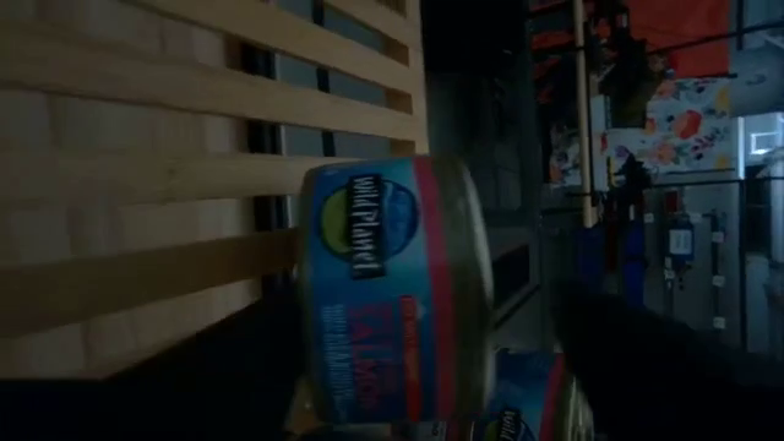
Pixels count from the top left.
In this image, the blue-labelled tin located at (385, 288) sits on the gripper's left.
